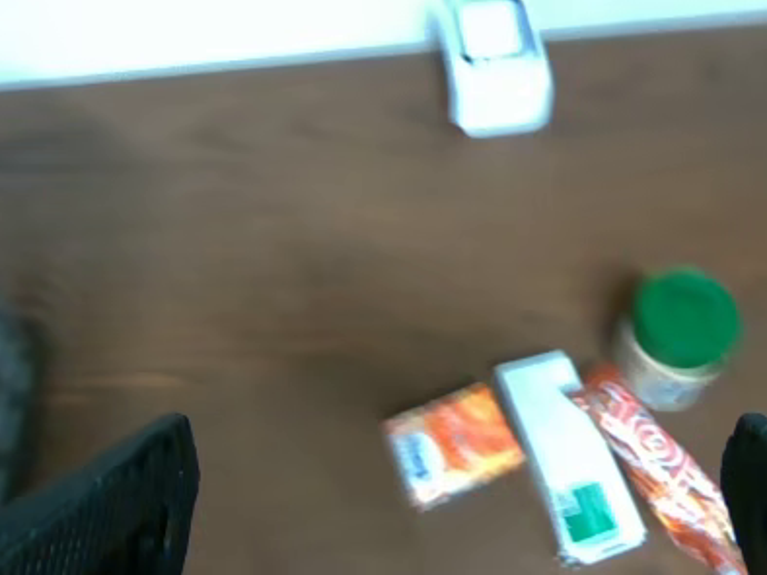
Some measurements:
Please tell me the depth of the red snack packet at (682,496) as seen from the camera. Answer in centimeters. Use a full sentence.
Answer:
From where the picture was taken, the red snack packet at (682,496) is about 39.3 centimeters away.
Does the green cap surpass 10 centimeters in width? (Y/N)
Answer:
N.
